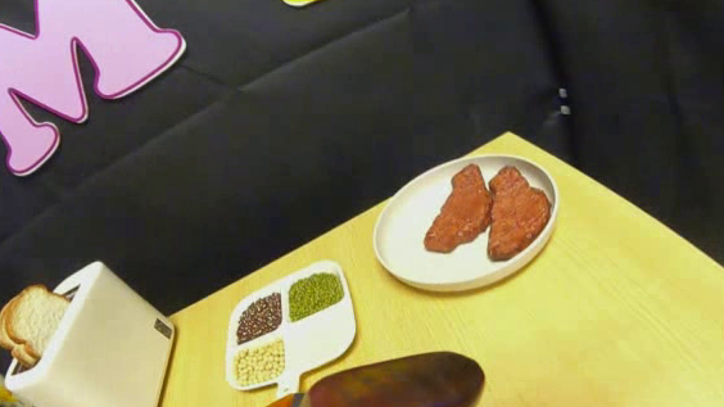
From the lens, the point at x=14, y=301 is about thirty-three centimetres away.
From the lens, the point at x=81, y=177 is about fifty-four centimetres away.
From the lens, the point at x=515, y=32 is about sixty-six centimetres away.
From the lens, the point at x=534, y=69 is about seventy centimetres away.
